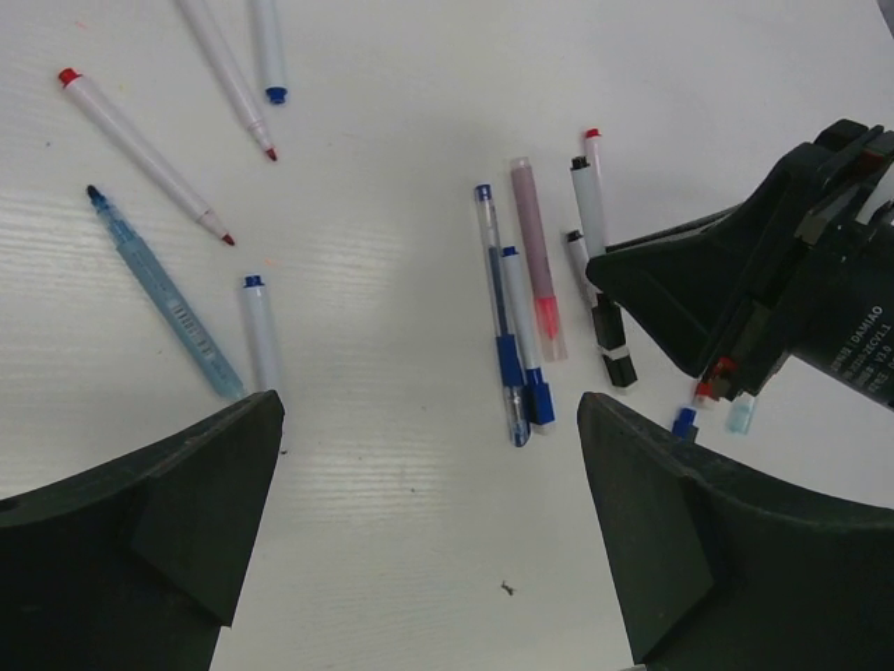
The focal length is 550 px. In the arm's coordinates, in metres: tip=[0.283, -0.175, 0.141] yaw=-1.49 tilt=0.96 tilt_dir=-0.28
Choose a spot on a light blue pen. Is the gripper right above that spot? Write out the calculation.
Light blue pen: pixel (132, 248)
Where the gripper would land: (318, 374)
Gap right in the image ≈ -0.079 m
Gap up in the image ≈ 0.056 m
Image right, in the arm's axes = (cos(yaw), sin(yaw)) = (cos(-1.49), sin(-1.49)) = (0.081, -0.997)
Image up, in the arm's axes = (-sin(yaw), cos(yaw)) = (0.997, 0.081)
Move = gap right × image right + gap up × image up = -0.079 × (0.081, -0.997) + 0.056 × (0.997, 0.081) = (0.049, 0.083) m
Goal = tip + move = (0.283, -0.175) + (0.049, 0.083) = (0.332, -0.092) m
Length of the move = √(0.049² + 0.083²) = 0.096 m
Lined up (within 0.02 m)? 0.096 ≥ 0.02, so no
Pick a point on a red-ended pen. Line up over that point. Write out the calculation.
Red-ended pen: pixel (85, 94)
Where the gripper would land: (318, 374)
Gap right in the image ≈ -0.094 m
Gap up in the image ≈ 0.116 m
Image right, in the arm's axes = (cos(yaw), sin(yaw)) = (cos(-1.49), sin(-1.49)) = (0.081, -0.997)
Image up, in the arm's axes = (-sin(yaw), cos(yaw)) = (0.997, 0.081)
Move = gap right × image right + gap up × image up = -0.094 × (0.081, -0.997) + 0.116 × (0.997, 0.081) = (0.108, 0.103) m
Goal = tip + move = (0.283, -0.175) + (0.108, 0.103) = (0.391, -0.072) m
Length of the move = √(0.108² + 0.103²) = 0.149 m
Already lined up (within 0.02 m)? 0.149 ≥ 0.02, so no
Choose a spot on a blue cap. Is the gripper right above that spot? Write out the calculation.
Blue cap: pixel (482, 192)
Where the gripper would land: (318, 374)
Gap right in the image ≈ 0.088 m
Gap up in the image ≈ 0.096 m
Image right, in the arm's axes = (cos(yaw), sin(yaw)) = (cos(-1.49), sin(-1.49)) = (0.081, -0.997)
Image up, in the arm's axes = (-sin(yaw), cos(yaw)) = (0.997, 0.081)
Move = gap right × image right + gap up × image up = 0.088 × (0.081, -0.997) + 0.096 × (0.997, 0.081) = (0.103, -0.080) m
Goal = tip + move = (0.283, -0.175) + (0.103, -0.080) = (0.386, -0.255) m
Length of the move = √(0.103² + (-0.080)²) = 0.130 m
Lined up (within 0.02 m)? 0.130 ≥ 0.02, so no
